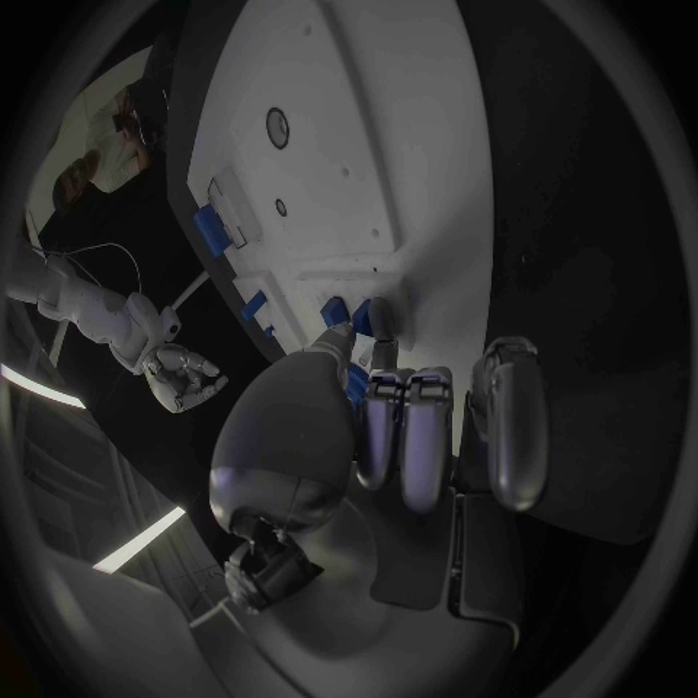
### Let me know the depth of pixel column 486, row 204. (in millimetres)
I'd estimate 66 millimetres.

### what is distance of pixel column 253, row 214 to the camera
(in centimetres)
Close to 17.1 centimetres.

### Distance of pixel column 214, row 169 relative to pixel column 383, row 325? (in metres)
My estimate is 0.231 metres.

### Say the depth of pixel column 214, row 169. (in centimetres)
Looks like 15.5 centimetres.

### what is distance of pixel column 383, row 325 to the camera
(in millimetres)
About 134 millimetres from the camera.

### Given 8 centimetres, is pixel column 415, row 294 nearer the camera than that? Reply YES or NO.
NO

